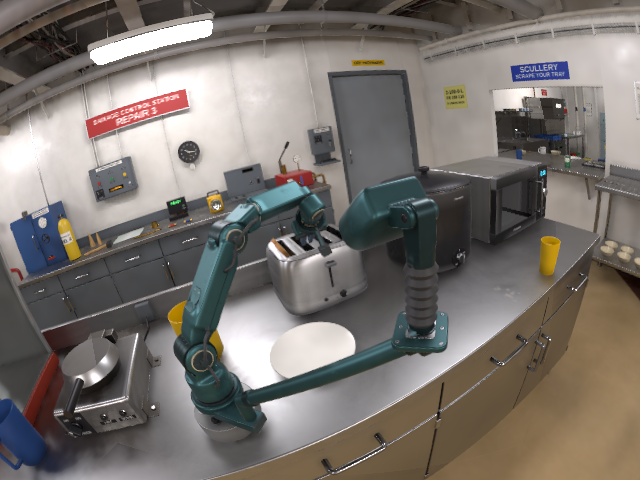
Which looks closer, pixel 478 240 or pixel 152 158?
pixel 478 240

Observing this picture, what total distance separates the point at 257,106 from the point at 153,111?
110.0 cm

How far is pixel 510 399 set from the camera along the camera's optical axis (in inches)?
38.50

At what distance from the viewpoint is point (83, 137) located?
89.39 inches

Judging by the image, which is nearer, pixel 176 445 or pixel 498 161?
pixel 176 445

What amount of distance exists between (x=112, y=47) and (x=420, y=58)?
3.757m

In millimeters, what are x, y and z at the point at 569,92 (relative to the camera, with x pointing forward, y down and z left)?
(5337, -3928, -6645)

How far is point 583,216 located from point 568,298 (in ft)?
6.701

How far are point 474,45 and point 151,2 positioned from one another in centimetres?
334.3

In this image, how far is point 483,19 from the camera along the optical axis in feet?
7.794

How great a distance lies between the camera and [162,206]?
2.830 m

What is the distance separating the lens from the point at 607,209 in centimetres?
189.7

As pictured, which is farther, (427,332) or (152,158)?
(152,158)

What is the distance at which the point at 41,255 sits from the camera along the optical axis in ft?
6.718

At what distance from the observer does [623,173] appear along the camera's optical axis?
5.353 ft

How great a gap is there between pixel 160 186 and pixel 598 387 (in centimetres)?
395.2

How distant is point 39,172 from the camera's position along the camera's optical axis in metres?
2.036

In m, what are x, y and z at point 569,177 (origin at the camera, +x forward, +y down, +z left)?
(2.224, -0.624, -2.491)

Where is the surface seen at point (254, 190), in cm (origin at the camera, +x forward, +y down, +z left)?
(309.4, -52.3, 69.3)

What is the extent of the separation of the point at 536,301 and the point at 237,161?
294.4 centimetres

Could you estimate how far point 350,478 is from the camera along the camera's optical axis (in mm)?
638

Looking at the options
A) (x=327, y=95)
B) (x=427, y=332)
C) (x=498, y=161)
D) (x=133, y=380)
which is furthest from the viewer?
(x=327, y=95)

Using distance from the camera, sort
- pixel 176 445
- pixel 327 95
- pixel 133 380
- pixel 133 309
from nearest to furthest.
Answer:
1. pixel 176 445
2. pixel 133 380
3. pixel 133 309
4. pixel 327 95
